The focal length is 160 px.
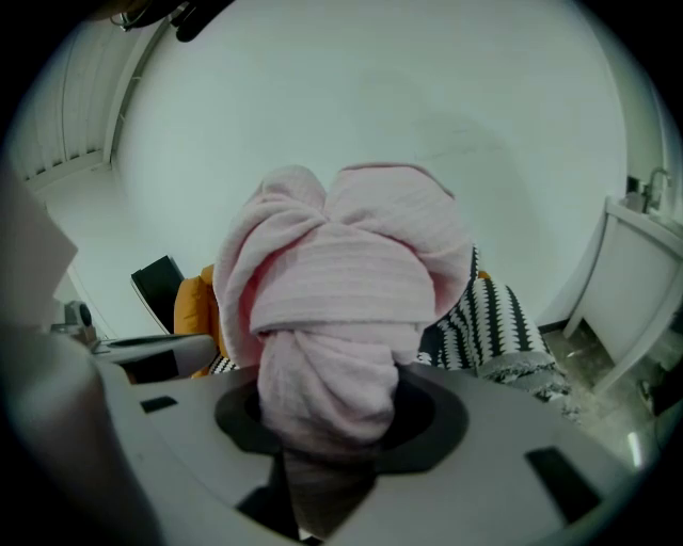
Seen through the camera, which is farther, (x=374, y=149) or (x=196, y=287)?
(x=196, y=287)

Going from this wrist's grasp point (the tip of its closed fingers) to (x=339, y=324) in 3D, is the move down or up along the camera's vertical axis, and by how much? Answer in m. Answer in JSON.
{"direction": "up", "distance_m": 0.030}

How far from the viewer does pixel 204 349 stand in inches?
4.37

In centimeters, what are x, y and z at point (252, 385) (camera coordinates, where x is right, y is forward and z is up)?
(-4.3, 6.2, -5.3)

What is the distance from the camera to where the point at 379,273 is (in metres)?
0.079

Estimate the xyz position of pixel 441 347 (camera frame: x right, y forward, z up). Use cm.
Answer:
(31.8, 44.6, -23.8)

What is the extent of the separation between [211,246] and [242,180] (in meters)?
0.517

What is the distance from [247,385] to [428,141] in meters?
0.614

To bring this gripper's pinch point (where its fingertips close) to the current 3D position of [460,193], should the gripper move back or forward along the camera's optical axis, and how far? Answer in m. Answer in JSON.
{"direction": "forward", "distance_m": 0.297}

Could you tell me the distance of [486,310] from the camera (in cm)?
33.1

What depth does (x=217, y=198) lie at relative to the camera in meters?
0.671

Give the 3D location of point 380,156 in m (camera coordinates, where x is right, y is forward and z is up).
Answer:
(0.117, 0.426, 0.361)

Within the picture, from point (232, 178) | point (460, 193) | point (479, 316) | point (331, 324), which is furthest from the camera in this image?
point (232, 178)

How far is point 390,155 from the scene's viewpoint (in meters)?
0.417

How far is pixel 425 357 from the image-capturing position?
0.434 metres

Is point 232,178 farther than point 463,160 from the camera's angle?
Yes

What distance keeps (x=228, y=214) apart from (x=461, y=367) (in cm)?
112.0

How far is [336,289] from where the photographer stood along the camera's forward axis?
0.076 meters

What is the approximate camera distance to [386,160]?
0.426 m

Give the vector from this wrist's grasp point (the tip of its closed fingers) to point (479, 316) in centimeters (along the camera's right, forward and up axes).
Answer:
(37.3, 24.0, -6.2)

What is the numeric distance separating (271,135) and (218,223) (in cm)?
55.6

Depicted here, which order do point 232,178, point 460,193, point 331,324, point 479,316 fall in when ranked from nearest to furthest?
point 331,324
point 479,316
point 460,193
point 232,178

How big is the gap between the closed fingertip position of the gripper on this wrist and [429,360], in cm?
46.2

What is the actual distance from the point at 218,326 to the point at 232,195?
2.175 feet

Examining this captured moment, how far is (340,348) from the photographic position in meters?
0.069

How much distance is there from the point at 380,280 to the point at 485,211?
0.577 meters

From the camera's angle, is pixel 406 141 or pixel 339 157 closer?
pixel 406 141
